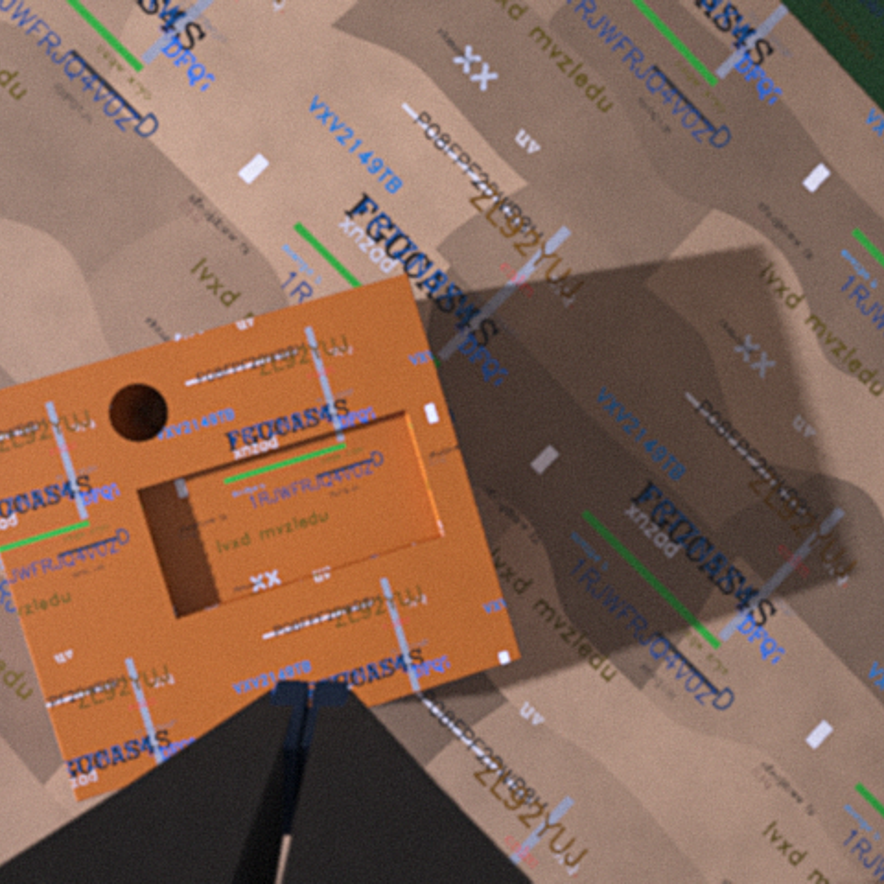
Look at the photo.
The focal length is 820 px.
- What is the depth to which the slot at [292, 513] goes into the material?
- 7 mm.
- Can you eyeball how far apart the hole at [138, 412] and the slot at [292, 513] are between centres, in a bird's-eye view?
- 68 mm.
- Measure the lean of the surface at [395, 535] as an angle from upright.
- 89°.
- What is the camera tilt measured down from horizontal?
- 81°.
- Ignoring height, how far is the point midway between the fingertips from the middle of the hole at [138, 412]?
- 93 mm.
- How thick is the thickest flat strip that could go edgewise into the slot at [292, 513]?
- 51 mm.
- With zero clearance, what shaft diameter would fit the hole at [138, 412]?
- 22 mm.
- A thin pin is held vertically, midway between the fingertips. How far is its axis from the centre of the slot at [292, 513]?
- 29 mm.
